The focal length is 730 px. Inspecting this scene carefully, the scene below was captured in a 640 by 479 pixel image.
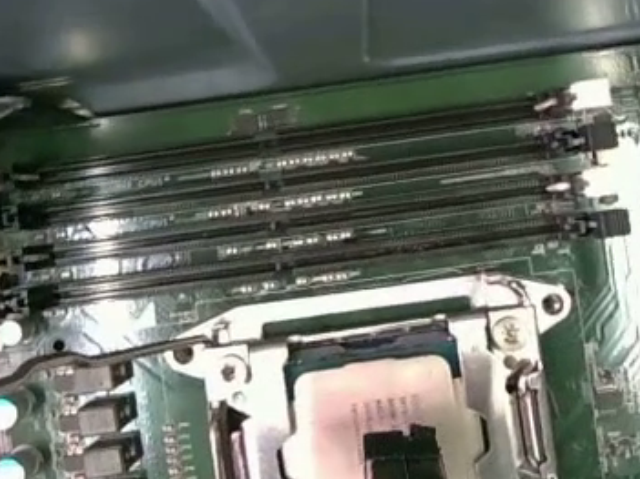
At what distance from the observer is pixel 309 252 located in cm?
18.5

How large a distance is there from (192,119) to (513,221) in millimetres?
85

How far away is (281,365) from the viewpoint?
0.18 metres

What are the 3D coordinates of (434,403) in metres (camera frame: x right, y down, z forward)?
(0.028, 0.039, 0.177)

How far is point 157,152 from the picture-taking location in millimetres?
185

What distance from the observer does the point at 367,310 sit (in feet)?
0.60

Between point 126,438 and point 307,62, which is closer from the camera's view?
point 307,62

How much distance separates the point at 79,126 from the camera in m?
0.19

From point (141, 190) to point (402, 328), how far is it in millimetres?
75

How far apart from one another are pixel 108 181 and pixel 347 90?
6.5cm

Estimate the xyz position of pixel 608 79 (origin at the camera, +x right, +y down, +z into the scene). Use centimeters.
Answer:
(7.4, -4.1, 17.9)

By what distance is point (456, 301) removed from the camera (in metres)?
0.18

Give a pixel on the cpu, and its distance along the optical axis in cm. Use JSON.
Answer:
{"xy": [336, 416], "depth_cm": 17.9}

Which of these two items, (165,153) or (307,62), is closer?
(307,62)

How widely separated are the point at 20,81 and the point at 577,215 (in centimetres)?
12.9

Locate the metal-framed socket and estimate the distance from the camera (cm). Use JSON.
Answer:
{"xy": [509, 365], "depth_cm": 17.8}

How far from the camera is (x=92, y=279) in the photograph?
18.8 cm

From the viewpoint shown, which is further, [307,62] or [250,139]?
[250,139]

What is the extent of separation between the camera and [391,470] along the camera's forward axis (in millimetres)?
145
